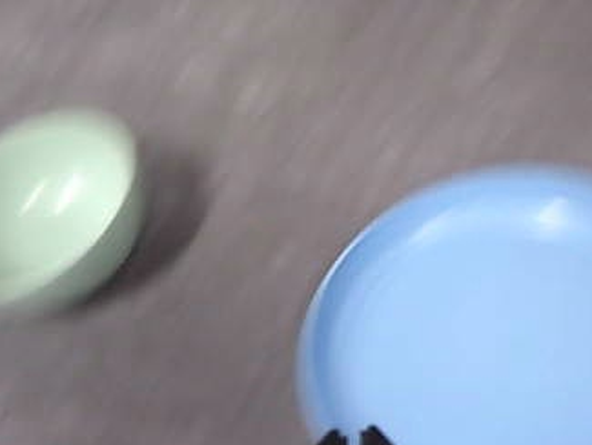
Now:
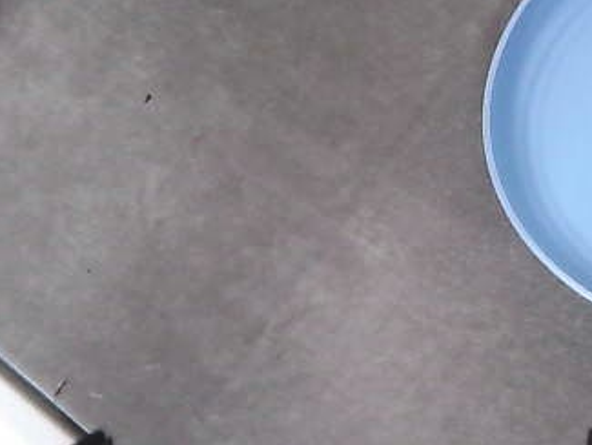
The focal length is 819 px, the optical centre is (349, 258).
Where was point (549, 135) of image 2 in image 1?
[359, 394]
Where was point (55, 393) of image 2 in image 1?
out of view
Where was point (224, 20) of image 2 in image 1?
[70, 342]
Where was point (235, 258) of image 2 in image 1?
out of view
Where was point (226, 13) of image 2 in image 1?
[72, 336]
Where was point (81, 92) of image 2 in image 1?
out of view
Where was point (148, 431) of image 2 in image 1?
out of view
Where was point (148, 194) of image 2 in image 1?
out of view
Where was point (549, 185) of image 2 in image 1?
hidden
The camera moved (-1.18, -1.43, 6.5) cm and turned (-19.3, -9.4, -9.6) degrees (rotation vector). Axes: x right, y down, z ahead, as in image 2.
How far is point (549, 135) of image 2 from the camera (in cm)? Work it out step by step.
Same point in image 1: (359, 394)
Lens distortion: small
With the camera's turn undone = (359, 394) rotated by (19.3, 9.4, 9.6) degrees = (496, 127)
Shift in x = 496 - 549 = -53 px
Pixels from centre = 496 - 349 = 147 px
Depth = (focal length · move right - pixels from centre · move ahead) / shift = (819 · (-1.18) - 147 · 6.5) / (-53) = (-966.42 - 955.5) / (-53) = -1921.92 / (-53) = 36.3 cm
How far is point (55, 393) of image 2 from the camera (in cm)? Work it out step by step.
Same point in image 1: out of view, so can't triangulate
Depth by eye ≈ 40.7 cm
